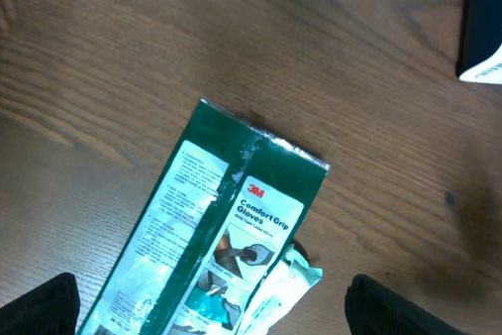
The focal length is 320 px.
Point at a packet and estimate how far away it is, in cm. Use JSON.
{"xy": [238, 186], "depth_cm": 29.9}
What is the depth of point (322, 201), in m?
0.330
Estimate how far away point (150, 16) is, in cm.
31.0
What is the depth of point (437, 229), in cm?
34.1
